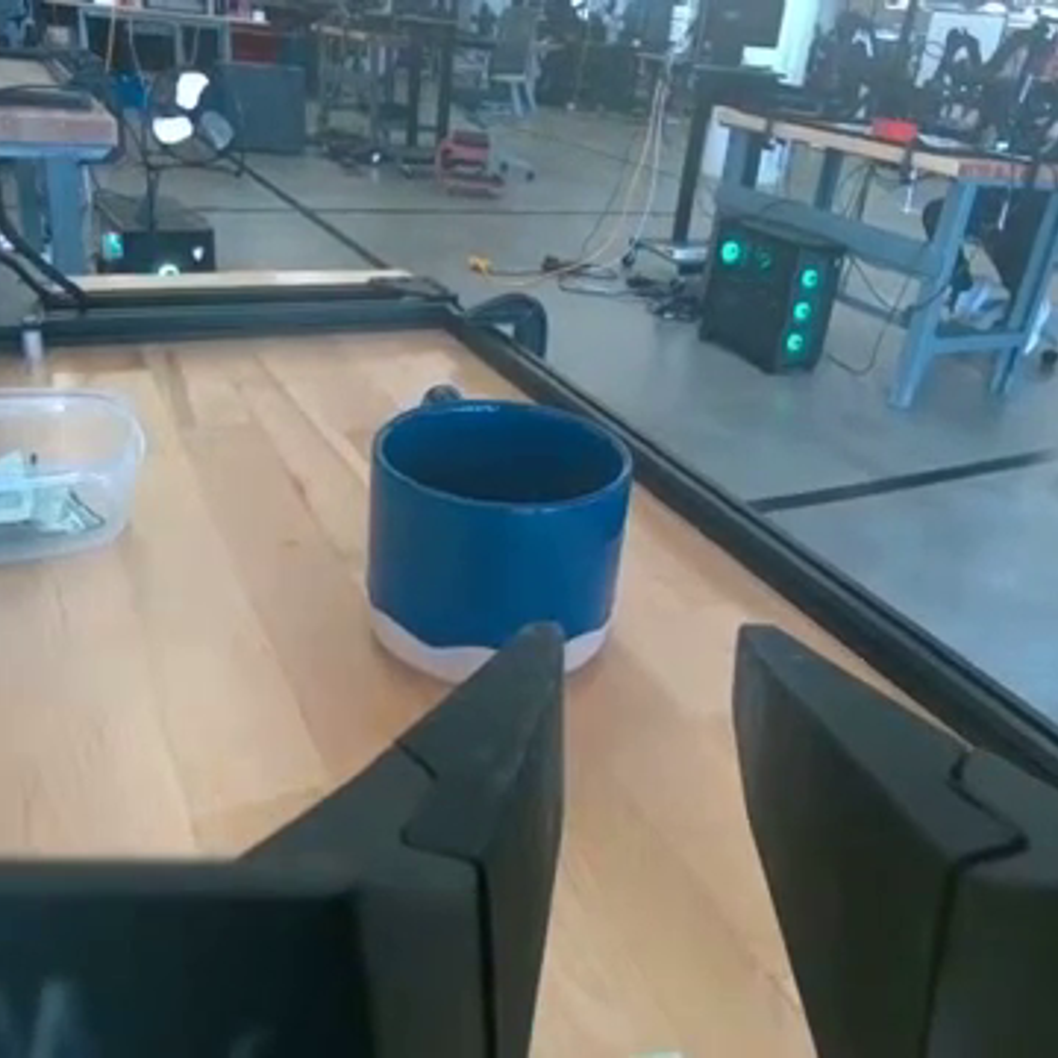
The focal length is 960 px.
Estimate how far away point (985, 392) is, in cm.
341.8
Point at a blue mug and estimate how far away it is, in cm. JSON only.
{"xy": [495, 471], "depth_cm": 41.3}
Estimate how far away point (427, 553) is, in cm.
34.4
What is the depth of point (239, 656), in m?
0.370
